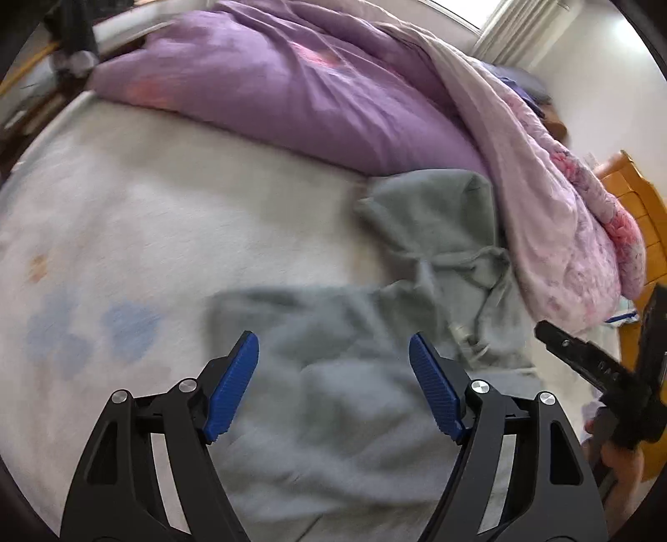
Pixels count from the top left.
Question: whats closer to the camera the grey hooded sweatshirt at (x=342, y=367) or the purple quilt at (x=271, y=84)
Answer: Pretty sure it's the grey hooded sweatshirt.

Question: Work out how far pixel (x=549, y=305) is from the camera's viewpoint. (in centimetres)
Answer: That's 35.0 centimetres.

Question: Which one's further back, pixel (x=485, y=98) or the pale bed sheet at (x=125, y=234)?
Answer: Pixel (x=485, y=98) is deeper.

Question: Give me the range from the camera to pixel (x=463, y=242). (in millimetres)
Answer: The depth is 312 millimetres.

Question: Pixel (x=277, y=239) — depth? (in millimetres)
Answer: Estimated at 257 millimetres.

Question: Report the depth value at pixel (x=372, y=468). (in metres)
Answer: The camera is 0.173 metres from pixel (x=372, y=468).

